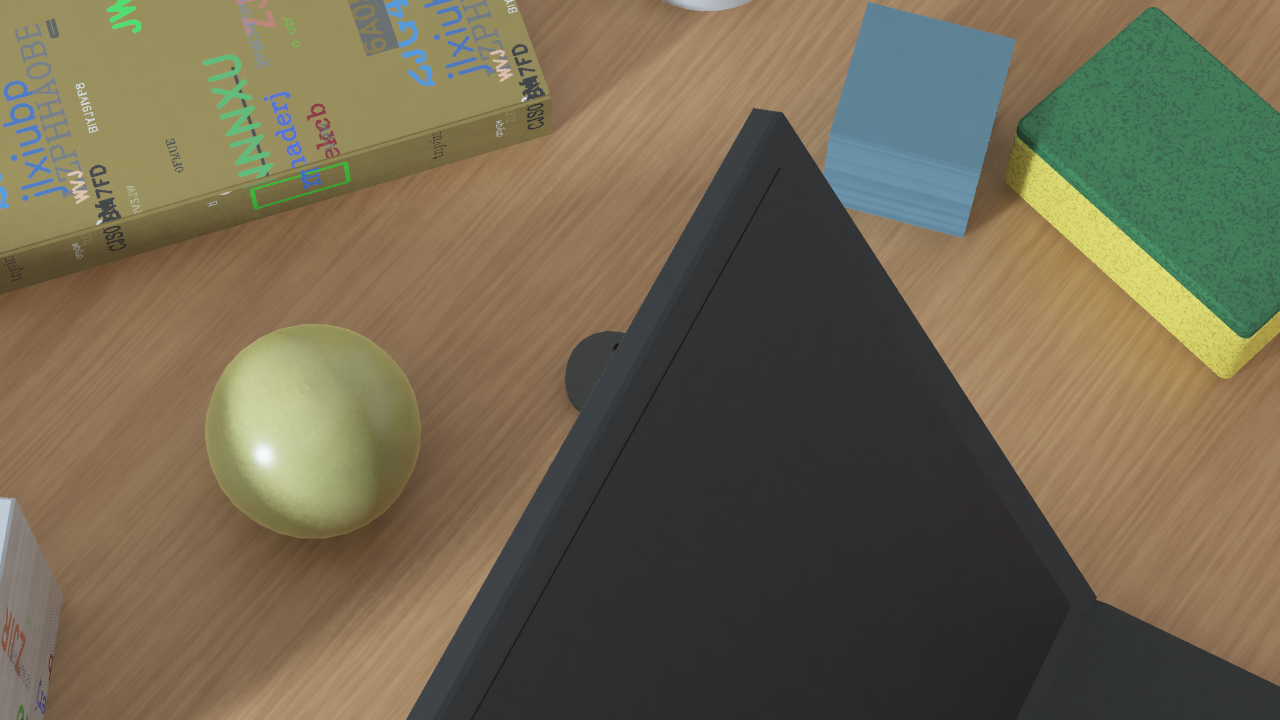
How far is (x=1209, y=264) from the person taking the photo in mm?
813

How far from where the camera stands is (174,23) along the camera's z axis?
852mm

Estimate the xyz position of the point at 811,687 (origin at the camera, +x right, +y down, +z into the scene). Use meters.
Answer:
(0.040, 0.076, 0.699)

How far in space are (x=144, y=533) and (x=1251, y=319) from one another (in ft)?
0.996

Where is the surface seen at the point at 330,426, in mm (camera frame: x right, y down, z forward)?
(-79, 17, 770)

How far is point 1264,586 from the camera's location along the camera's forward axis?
81.4 cm

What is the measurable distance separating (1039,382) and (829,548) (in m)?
0.162

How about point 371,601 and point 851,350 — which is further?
point 371,601

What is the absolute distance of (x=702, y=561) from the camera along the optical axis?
656 mm

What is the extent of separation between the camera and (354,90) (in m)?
0.844

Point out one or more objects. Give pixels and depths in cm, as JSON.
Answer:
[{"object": "sponge", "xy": [1165, 185], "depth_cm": 82.3}]

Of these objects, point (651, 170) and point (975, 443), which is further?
point (651, 170)

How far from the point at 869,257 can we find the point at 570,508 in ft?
0.364

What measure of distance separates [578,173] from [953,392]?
0.174m

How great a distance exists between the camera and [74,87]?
0.843 metres

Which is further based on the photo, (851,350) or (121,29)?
(121,29)

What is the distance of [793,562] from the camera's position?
0.684 m

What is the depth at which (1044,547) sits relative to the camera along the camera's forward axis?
2.539ft
